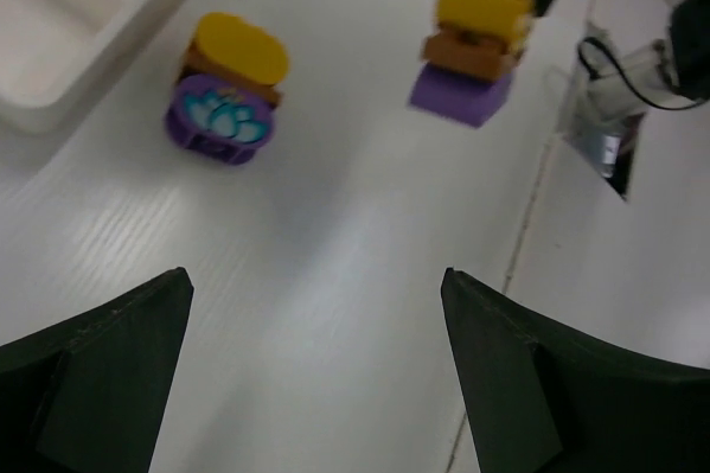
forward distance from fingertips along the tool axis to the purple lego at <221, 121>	5.7 in
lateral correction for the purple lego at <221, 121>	left 2.4 in
